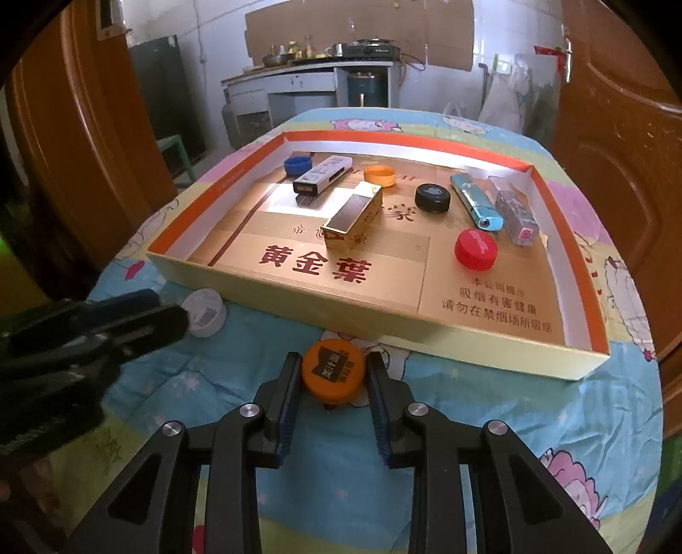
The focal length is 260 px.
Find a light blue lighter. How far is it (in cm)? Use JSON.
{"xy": [475, 203], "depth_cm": 18.3}
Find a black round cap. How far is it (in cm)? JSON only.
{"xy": [434, 197], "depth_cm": 18.8}
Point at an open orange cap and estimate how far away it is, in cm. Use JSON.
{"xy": [380, 175], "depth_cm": 22.1}
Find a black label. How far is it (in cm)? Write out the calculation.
Position in the image: (333, 372)
Opposite edges: (325, 378), (334, 351)
Apparent size = sqrt((334 - 325)^2 + (378 - 351)^2) = 28 px
True size: about 1.3 cm
Depth = focal length * true size / apparent size = 260 * 1.3 / 28 = 12.1 cm
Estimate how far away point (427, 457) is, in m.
0.057
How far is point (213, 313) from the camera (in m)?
0.148
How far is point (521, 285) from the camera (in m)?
0.145
